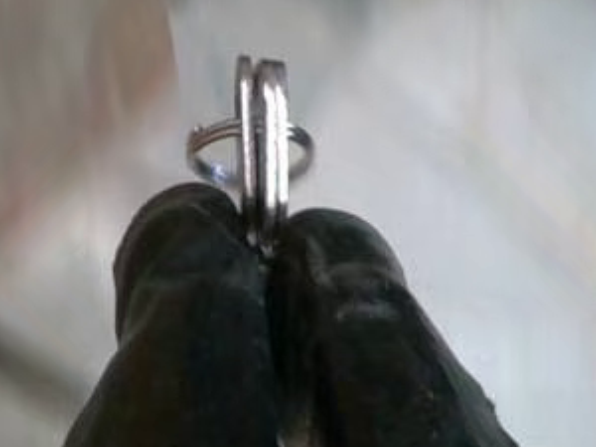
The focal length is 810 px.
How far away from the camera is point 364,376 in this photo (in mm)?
64

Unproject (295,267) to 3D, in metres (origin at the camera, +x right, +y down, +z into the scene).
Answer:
(-0.001, 0.004, 0.081)

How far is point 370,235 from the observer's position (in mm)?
84

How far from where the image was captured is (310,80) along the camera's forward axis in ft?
2.675

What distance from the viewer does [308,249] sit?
3.20 inches

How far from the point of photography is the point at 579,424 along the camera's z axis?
0.778m

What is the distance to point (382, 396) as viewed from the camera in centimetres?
6.3

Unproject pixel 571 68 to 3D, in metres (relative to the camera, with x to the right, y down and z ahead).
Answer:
(0.279, -0.161, 0.855)

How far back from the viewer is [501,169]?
826 millimetres

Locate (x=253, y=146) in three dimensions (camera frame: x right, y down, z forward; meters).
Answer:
(-0.006, -0.010, 0.099)

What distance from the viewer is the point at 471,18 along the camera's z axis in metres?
0.849

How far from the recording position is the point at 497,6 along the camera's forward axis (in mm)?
854
